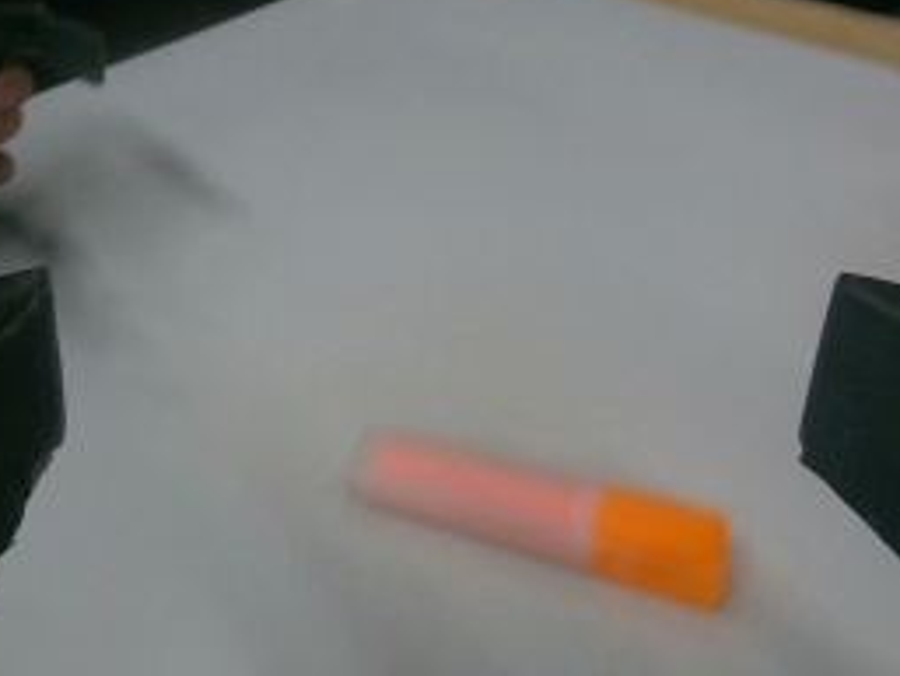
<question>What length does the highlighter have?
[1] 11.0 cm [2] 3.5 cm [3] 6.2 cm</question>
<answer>1</answer>
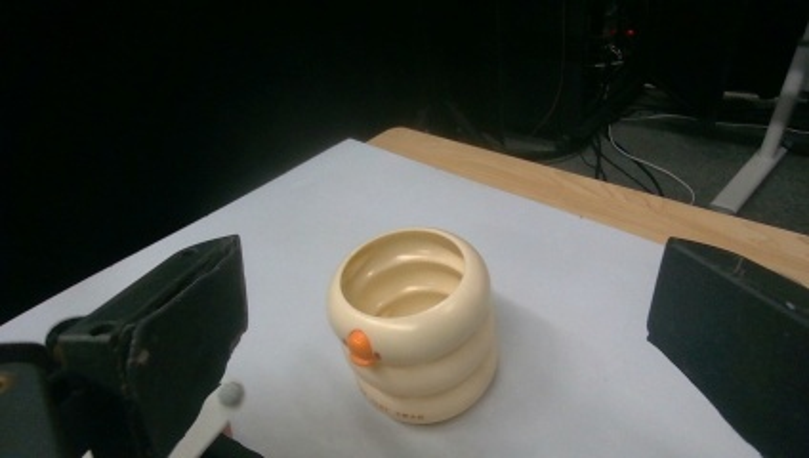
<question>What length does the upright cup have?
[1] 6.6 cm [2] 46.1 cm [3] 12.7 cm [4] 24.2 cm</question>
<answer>3</answer>
